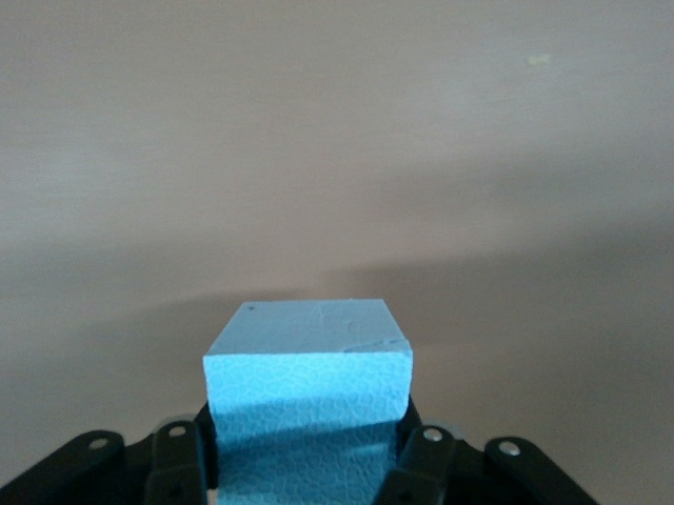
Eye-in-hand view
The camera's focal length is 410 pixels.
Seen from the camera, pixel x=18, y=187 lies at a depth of 23.6 cm.
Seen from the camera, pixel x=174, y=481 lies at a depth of 8.7 cm.
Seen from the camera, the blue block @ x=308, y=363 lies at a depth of 11.4 cm.
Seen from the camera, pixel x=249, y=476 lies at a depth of 12.1 cm.
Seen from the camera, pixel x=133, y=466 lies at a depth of 10.6 cm.
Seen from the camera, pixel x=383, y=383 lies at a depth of 11.8 cm.
